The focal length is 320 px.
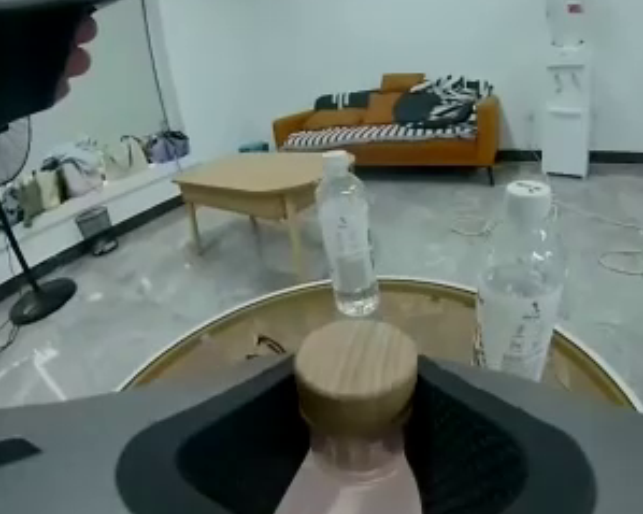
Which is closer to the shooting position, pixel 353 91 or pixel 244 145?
pixel 353 91

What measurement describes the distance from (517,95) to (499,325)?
8.484 feet

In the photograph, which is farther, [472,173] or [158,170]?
[158,170]

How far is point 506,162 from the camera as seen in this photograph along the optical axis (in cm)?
229.4

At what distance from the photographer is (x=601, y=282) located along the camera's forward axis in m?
0.990

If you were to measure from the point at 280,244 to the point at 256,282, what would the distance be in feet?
1.156

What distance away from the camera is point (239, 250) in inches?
71.94

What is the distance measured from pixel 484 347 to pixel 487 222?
1.532 meters

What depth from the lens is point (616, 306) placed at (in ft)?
2.891

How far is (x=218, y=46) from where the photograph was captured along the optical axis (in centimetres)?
264.4

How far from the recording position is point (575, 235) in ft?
4.159

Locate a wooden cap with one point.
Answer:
(358, 379)

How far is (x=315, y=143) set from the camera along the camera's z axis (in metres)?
2.481

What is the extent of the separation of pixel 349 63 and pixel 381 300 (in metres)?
2.748

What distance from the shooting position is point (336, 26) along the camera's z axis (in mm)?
2458

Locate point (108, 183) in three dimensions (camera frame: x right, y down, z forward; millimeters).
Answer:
(-1667, -515, 2292)

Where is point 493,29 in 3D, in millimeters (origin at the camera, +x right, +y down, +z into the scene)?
(1266, -1671, 1842)

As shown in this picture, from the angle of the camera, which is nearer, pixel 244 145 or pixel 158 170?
pixel 158 170
